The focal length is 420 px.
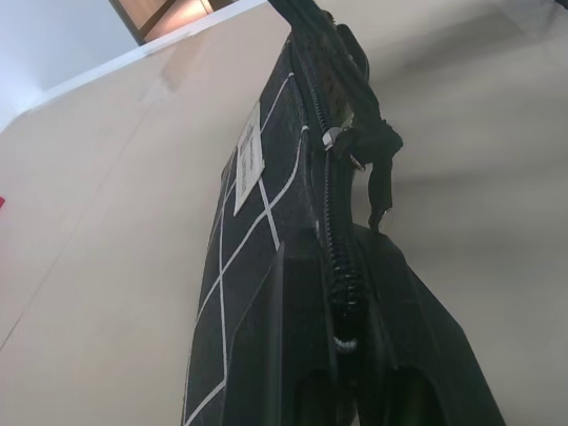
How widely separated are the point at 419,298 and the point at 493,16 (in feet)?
0.987

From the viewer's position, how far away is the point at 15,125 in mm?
761

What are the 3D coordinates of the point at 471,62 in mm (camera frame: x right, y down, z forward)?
(120, -97, 265)

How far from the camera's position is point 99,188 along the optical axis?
39.7 cm

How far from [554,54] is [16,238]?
0.459 metres

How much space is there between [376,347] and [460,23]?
0.313m

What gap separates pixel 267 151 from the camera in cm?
14.7

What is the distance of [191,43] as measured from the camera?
606mm

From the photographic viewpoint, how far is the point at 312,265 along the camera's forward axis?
7.2 centimetres

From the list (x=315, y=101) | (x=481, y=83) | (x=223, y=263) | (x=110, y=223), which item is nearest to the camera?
(x=315, y=101)

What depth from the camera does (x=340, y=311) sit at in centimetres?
6.7

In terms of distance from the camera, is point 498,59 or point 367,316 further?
point 498,59

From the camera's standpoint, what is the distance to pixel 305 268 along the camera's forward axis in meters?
0.071

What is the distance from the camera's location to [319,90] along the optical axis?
117 mm

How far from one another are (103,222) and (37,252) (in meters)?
0.071

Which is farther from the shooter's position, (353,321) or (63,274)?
(63,274)

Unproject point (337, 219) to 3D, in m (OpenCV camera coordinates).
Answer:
(0.010, 0.001, 0.081)

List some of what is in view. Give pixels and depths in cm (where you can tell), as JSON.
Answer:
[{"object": "pull cord", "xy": [379, 167]}, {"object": "zipper", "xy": [333, 193], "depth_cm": 8.5}, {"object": "small white label", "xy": [248, 159], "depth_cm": 17.3}]
